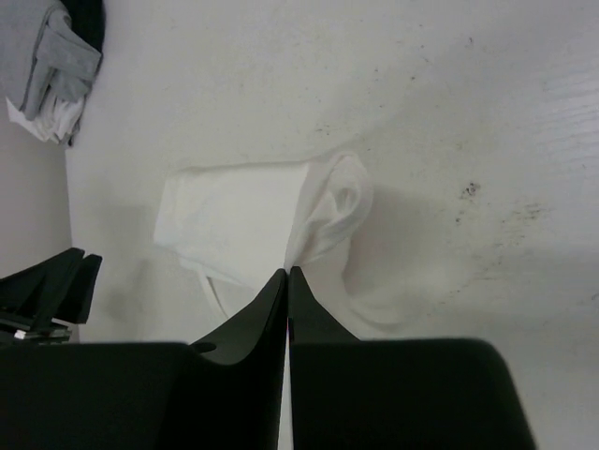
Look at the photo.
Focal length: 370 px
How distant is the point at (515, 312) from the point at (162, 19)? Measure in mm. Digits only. 448
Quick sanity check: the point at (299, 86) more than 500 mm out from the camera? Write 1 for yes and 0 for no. 0
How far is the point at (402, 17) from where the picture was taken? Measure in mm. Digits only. 220
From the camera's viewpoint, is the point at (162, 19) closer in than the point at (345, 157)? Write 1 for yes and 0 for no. 0
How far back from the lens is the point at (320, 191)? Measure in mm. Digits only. 262
